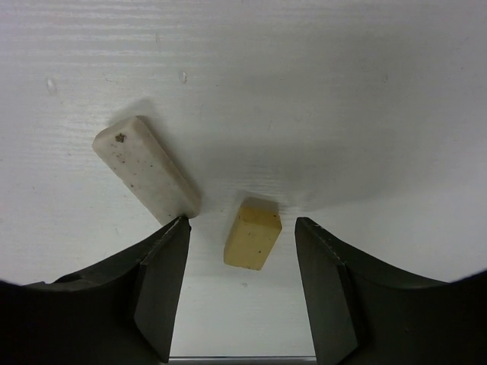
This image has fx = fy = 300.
Measure longest side of the longer pale eraser. Give it in cm. Number only.
=> 5.1
The small yellow-beige eraser block — depth in cm? Number only.
=> 14.8
Would you say the longer pale eraser is wider than 1 cm? Yes or no?
=> yes
Determine whether the small yellow-beige eraser block is narrower than 0.94 cm. Yes or no?
=> no
